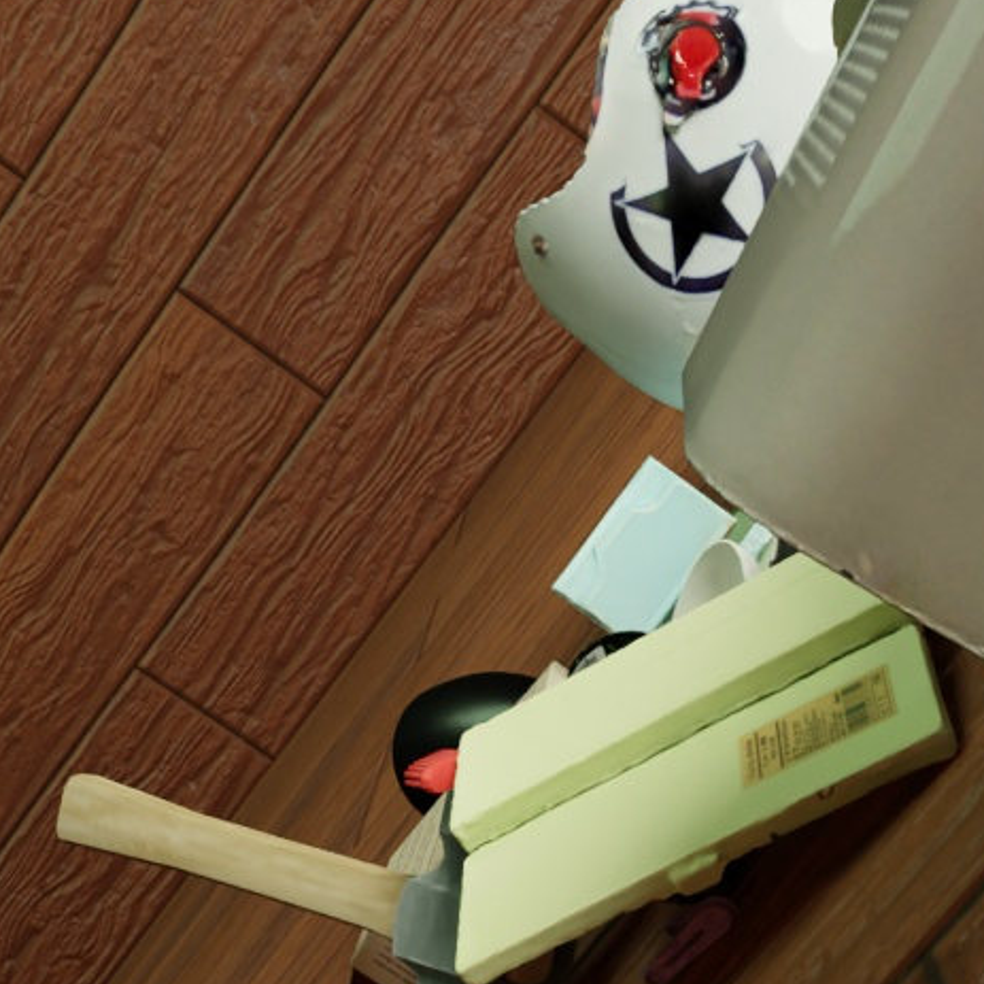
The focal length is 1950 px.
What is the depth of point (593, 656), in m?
0.727
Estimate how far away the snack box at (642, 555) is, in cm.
93.9
